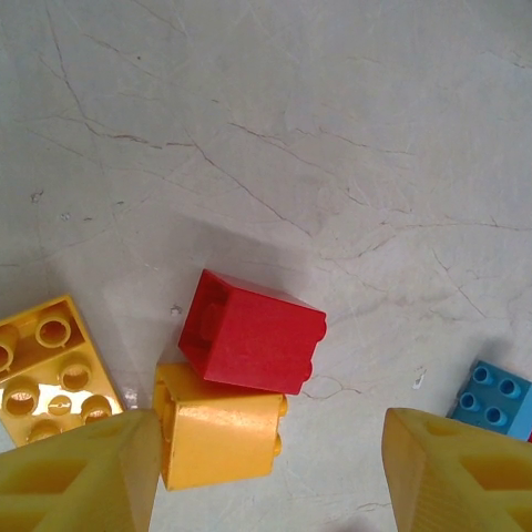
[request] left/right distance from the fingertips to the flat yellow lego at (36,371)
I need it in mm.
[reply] left by 69
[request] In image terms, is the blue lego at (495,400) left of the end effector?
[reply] no
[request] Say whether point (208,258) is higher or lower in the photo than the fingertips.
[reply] higher
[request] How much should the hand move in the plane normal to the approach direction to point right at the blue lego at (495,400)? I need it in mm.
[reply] right by 119 / down by 90
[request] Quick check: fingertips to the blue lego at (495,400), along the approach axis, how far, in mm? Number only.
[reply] 105
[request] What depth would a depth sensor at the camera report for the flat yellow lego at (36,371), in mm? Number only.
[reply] 128
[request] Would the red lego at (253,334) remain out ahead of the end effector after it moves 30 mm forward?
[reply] yes
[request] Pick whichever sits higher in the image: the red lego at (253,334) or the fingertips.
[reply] the red lego at (253,334)
